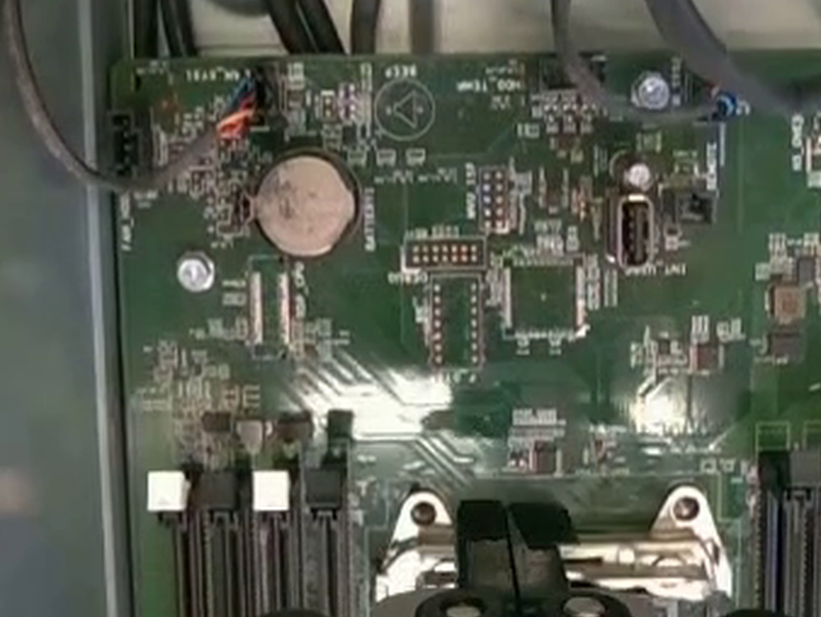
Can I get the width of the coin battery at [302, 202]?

Maybe 2.1 centimetres.

